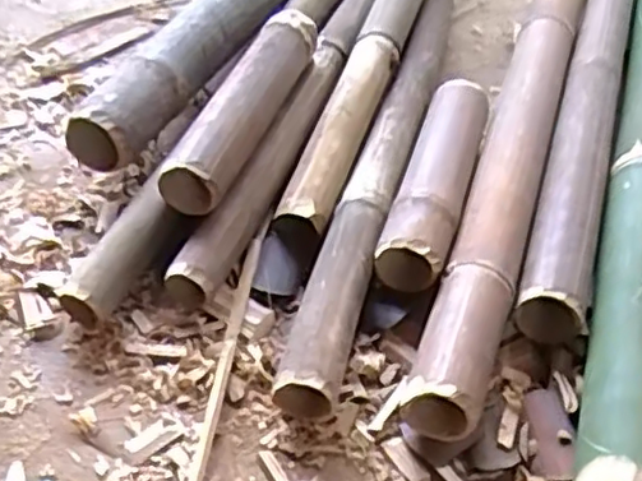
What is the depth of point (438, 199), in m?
0.715
